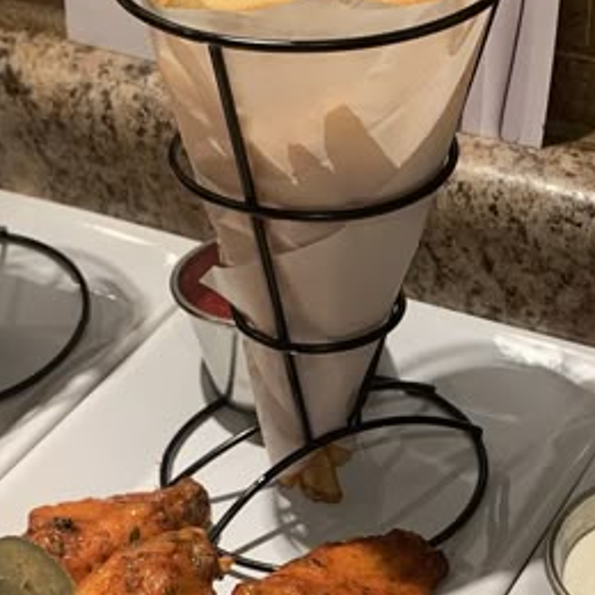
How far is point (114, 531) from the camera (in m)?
0.533
